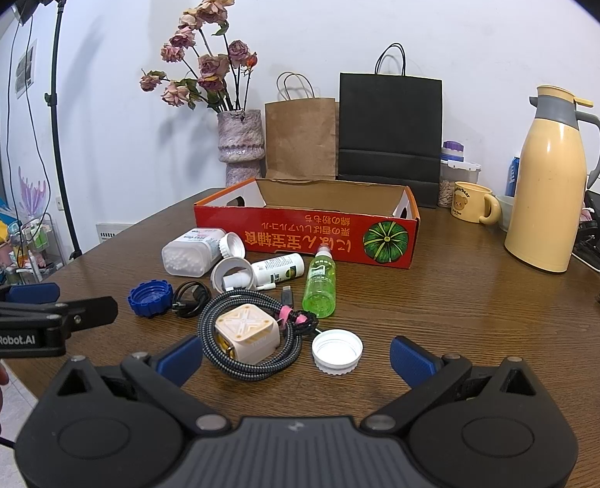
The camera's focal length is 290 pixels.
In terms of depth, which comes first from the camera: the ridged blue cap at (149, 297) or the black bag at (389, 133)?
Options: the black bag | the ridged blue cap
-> the ridged blue cap
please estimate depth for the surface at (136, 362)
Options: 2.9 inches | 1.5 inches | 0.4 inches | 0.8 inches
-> 2.9 inches
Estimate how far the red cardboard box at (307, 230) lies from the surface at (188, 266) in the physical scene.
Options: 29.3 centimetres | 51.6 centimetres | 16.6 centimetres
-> 16.6 centimetres
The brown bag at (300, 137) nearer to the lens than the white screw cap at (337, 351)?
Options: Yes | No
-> No
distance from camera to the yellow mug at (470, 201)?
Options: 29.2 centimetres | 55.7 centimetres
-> 55.7 centimetres
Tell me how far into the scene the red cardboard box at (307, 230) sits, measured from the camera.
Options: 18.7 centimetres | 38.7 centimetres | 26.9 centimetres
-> 38.7 centimetres
